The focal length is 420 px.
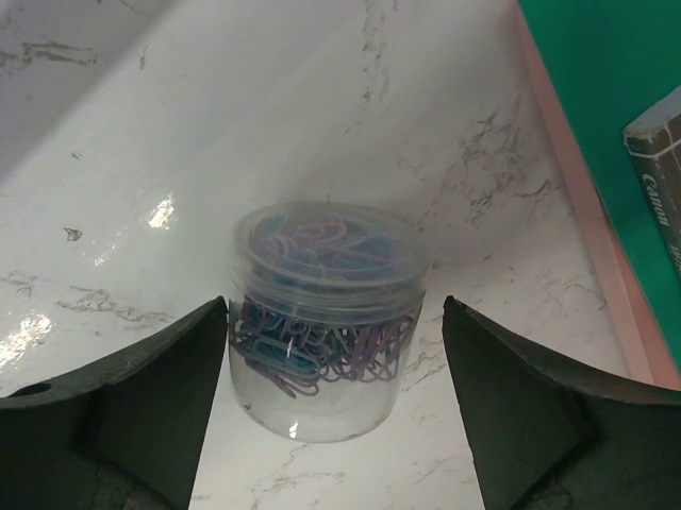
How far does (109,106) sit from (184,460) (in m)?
0.105

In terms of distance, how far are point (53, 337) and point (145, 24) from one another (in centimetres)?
11.8

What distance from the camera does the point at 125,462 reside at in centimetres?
8.1

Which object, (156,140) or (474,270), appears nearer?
(156,140)

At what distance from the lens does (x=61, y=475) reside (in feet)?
0.209

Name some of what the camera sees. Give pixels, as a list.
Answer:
- upright clear tub (325, 351)

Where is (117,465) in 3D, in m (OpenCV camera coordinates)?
(-0.042, 0.040, 0.079)

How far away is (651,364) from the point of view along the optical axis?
17.1 centimetres

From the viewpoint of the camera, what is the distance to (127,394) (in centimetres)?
8.2

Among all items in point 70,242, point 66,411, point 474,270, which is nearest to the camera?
point 66,411

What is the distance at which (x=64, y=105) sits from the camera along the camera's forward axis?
0.123 metres

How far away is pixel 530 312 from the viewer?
186 millimetres

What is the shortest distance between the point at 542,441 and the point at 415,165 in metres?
0.097

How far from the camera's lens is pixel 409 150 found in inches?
5.69

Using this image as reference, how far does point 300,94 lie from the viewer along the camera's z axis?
0.131 metres

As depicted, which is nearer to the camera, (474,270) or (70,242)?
(70,242)

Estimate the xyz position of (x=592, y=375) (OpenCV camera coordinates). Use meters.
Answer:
(0.050, 0.024, 0.082)
